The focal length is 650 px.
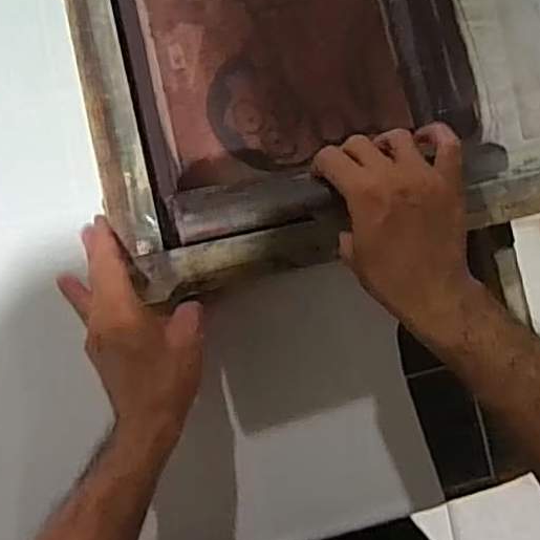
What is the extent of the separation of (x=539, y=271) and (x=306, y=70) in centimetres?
102.0

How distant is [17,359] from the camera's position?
54.3 cm

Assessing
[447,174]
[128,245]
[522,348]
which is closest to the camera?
[522,348]

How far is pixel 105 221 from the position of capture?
1.664 ft

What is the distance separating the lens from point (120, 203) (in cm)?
50.6

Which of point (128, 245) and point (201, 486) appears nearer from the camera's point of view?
point (128, 245)

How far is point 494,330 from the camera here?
0.387 meters

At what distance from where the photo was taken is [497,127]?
580 mm

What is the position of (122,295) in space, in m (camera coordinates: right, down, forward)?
(-0.106, 0.016, 0.474)

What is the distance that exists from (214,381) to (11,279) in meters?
0.188

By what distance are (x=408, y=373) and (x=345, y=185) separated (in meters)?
0.217

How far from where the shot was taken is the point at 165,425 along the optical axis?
458 millimetres

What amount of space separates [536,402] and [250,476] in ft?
0.899

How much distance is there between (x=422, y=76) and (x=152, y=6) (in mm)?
251

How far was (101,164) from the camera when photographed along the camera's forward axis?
50.5 cm

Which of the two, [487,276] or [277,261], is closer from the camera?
[277,261]

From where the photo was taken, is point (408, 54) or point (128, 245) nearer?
point (128, 245)

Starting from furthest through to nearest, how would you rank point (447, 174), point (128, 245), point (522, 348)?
point (128, 245) > point (447, 174) > point (522, 348)

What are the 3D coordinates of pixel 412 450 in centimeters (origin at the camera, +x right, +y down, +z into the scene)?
(12.3, 15.2, 58.1)

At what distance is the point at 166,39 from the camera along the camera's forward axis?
1.781 feet

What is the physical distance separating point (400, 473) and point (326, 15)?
407mm

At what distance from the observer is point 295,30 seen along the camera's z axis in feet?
1.833

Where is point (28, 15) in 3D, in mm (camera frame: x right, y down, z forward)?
(-206, -217, 531)
